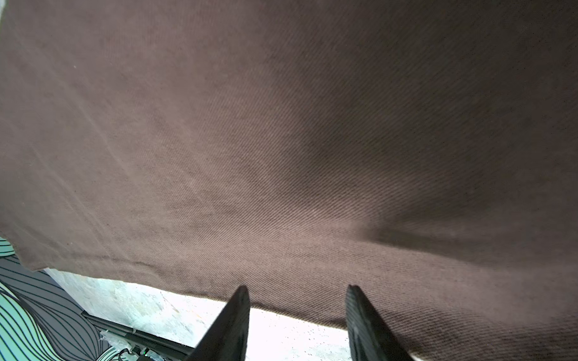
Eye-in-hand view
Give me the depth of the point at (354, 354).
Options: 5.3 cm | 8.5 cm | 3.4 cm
8.5 cm
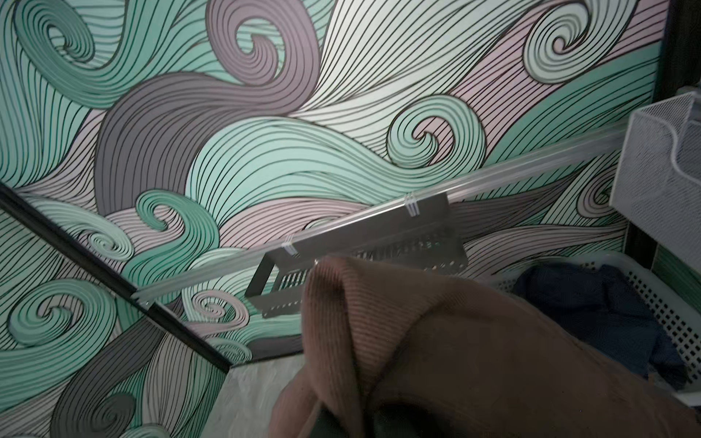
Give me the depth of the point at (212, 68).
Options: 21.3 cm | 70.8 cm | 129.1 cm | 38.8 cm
38.8 cm
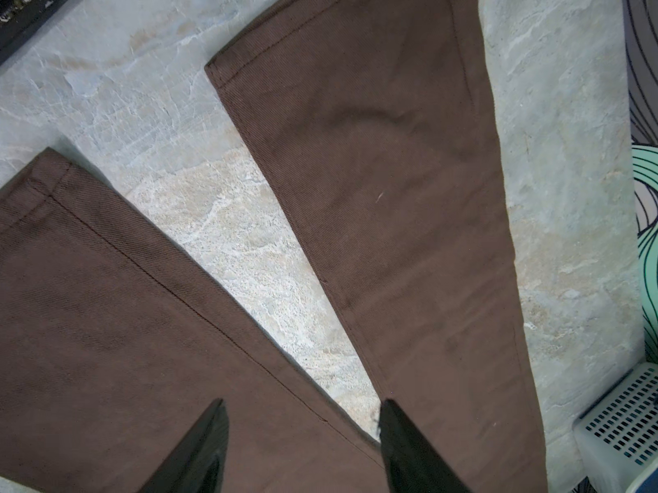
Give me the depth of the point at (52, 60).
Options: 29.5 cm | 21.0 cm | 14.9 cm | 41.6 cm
14.9 cm
